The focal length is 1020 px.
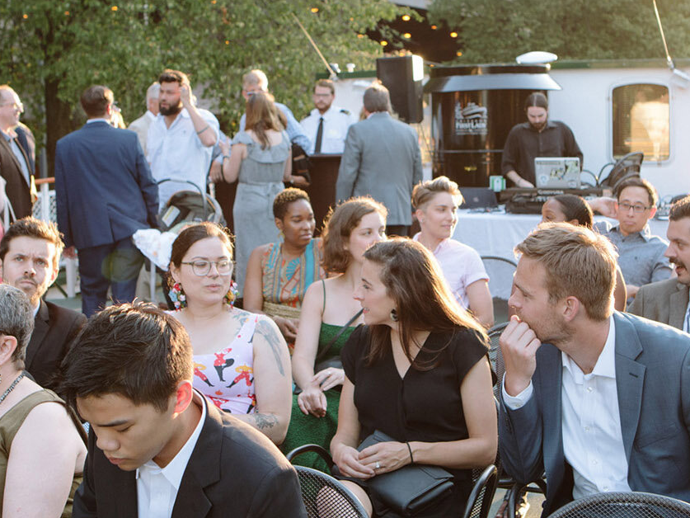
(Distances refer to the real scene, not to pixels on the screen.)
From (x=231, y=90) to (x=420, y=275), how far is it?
39.7 ft

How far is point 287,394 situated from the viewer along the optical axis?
139 inches

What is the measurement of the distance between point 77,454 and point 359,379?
104 cm

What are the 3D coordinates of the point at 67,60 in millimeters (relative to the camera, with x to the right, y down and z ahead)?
(-3679, -2626, 13368)

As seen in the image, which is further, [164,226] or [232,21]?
[232,21]

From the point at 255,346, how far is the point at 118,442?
1.67 m

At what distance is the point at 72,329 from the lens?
12.3 feet

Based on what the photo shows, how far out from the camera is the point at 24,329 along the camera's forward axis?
2.80 metres

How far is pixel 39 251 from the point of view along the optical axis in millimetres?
3988

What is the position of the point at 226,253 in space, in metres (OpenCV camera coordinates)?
(-0.44, -0.02, 3.75)

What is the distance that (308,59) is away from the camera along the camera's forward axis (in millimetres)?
14990

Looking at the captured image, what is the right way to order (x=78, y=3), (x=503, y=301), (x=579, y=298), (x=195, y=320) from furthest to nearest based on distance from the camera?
(x=78, y=3) > (x=503, y=301) > (x=195, y=320) > (x=579, y=298)

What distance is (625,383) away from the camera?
8.66 feet

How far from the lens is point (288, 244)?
5.13 meters

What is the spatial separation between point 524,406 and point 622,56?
35.7m

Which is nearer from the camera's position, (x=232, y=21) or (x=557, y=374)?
(x=557, y=374)

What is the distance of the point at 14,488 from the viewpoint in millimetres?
2487

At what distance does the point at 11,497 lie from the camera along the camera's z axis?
8.15 feet

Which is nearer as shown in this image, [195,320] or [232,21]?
[195,320]

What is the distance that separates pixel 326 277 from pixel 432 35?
162 ft

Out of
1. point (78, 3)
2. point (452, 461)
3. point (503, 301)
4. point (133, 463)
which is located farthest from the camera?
point (78, 3)

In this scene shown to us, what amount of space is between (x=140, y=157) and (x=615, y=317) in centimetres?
438

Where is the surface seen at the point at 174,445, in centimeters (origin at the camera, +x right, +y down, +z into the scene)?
(-33, 36, 198)
